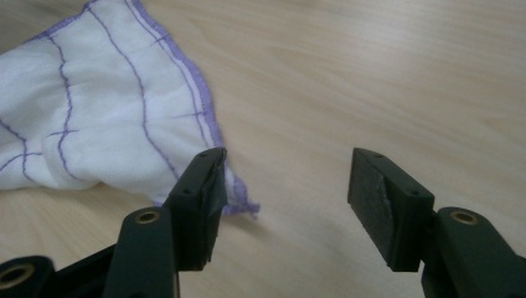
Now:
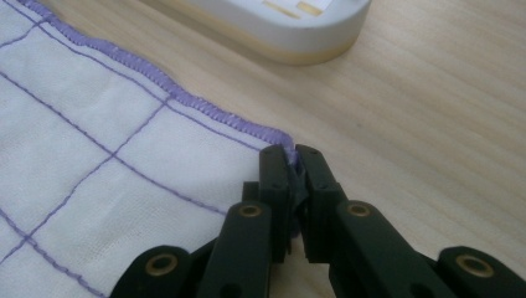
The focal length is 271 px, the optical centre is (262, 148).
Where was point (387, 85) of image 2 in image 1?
out of view
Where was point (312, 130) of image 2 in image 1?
[316, 15]
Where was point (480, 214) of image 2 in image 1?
[413, 32]
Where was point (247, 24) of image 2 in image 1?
out of view
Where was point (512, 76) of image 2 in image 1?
out of view
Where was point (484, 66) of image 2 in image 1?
out of view
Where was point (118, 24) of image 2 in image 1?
out of view
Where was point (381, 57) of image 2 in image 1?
out of view
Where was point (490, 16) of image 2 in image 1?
out of view
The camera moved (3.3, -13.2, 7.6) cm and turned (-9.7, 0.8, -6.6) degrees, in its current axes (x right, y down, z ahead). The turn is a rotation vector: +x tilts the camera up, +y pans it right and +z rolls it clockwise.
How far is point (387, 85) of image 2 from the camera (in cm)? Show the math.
In image 1: out of view, so can't triangulate
Depth by eye: about 13.0 cm
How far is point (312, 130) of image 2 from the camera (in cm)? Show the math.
In image 1: (316, 15)
Lens distortion: small
With the camera's turn undone = (316, 15) rotated by (9.7, -0.8, 6.6) degrees = (337, -39)
Parallax in y = -39 - 130 = -169 px
Pixels from centre = -39 - 148 = -187 px
Depth = (focal length * move down - pixels from centre * move ahead) / parallax = (271 * (-13.2) - (-187) * 7.6) / (-169) = (-3577.2 - (-1421.2)) / (-169) = -2156 / (-169) = 12.8 cm
